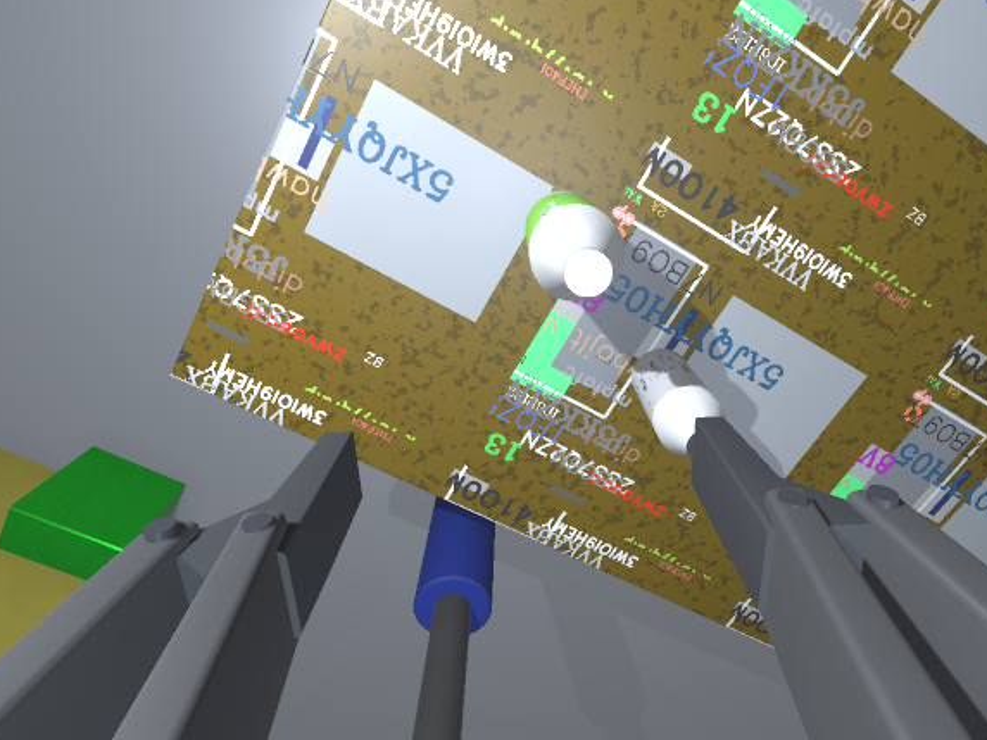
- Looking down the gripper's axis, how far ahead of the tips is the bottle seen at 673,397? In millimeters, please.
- Around 316 millimeters forward.
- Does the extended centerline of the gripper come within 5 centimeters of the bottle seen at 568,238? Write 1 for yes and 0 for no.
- 1
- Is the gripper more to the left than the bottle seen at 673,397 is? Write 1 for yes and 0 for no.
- 1
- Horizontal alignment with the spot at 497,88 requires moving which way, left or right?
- The spot at 497,88? left.
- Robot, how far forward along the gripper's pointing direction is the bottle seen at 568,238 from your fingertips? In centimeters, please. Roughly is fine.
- 26 centimeters or so.
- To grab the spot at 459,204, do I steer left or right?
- Should be left.
